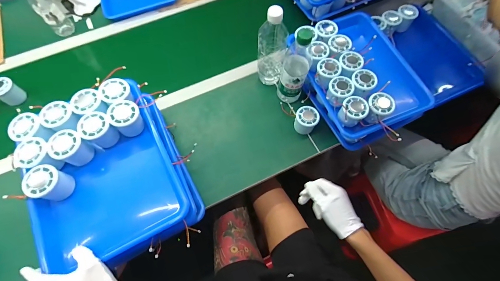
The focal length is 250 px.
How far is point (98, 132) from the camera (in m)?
0.473
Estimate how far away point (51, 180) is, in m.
0.431
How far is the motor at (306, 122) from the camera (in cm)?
63.8
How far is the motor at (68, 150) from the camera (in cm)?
48.8
